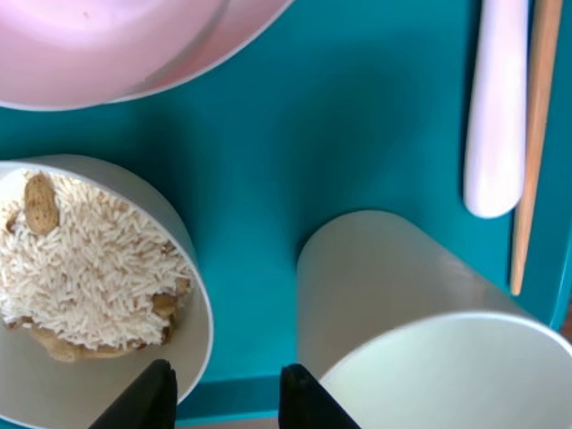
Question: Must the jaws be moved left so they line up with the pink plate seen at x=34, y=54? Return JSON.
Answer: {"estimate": true}

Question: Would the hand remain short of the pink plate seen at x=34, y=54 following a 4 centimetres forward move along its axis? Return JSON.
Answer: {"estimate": true}

